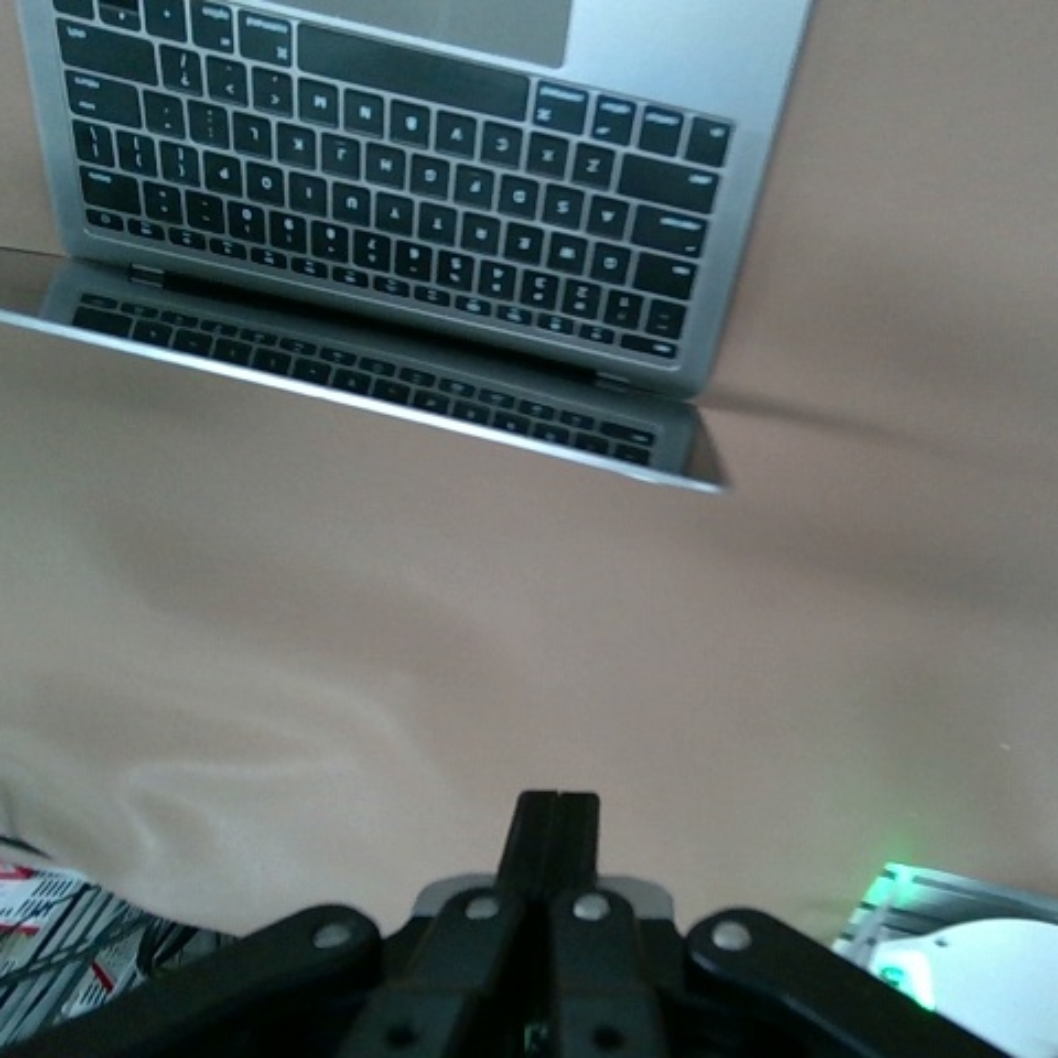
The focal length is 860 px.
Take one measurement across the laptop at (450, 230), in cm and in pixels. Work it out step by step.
True size ≈ 31.1 cm
Edges: (60, 230), (748, 230)
Size in the image = 748 - 60 = 688 px
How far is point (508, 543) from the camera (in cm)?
45.9
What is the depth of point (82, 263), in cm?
39.7
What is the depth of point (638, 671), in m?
0.498
